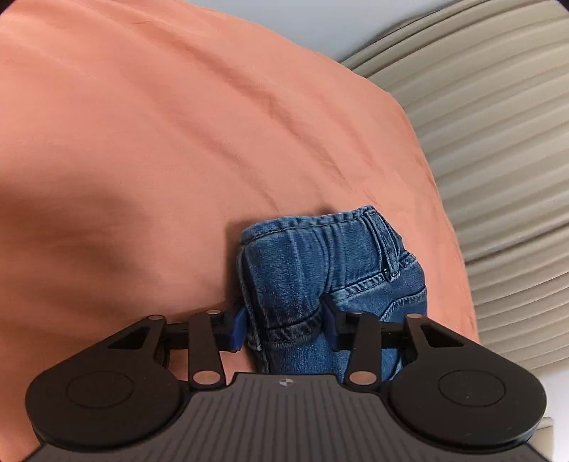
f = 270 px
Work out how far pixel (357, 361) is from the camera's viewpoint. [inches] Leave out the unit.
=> 2.7
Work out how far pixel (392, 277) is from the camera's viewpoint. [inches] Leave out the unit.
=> 6.7
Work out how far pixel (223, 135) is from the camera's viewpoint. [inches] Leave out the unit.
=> 5.2
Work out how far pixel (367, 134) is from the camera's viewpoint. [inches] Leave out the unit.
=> 12.9
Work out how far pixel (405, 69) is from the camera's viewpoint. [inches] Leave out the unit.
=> 41.5
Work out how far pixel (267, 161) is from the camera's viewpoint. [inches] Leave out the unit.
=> 6.1
